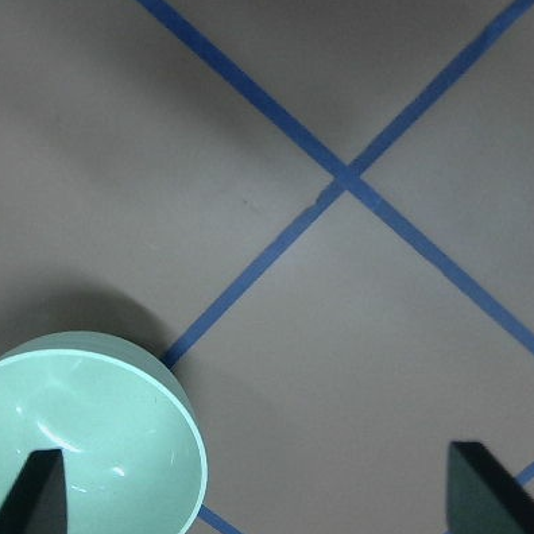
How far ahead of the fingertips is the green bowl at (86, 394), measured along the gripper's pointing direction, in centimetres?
21.7 cm
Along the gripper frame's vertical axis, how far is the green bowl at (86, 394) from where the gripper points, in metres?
Down: 0.065 m
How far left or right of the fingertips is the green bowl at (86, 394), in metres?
Left: 0.085 m
